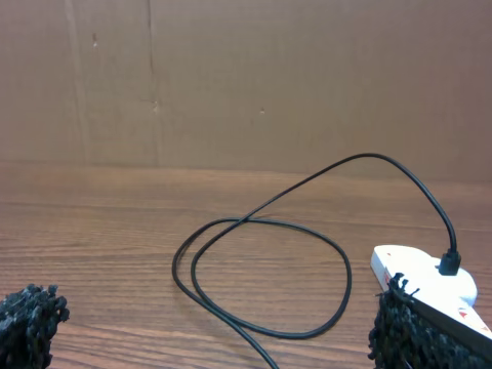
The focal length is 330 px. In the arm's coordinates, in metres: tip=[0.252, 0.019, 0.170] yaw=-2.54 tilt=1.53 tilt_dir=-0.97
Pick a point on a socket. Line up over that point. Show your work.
Socket: pixel (427, 282)
Going straight down, the gripper lands: below the image
Gap right in the image: about 0.181 m
Gap up in the image: about 0.150 m
Image right, in the arm's axes = (cos(yaw), sin(yaw)) = (cos(-2.54), sin(-2.54)) = (-0.824, -0.566)
Image up, in the arm's axes = (-sin(yaw), cos(yaw)) = (0.566, -0.824)
Move = gap right * image right + gap up * image up = 0.181 * (-0.824, -0.566) + 0.150 * (0.566, -0.824) = (-0.064, -0.226) m
Goal = tip + move = (0.252, 0.019) + (-0.064, -0.226) = (0.188, -0.207) m
Length of the move = sqrt((-0.064)^2 + (-0.226)^2) = 0.235 m
Lined up before the move (within 0.02 m)? 0.235 >= 0.02, so no
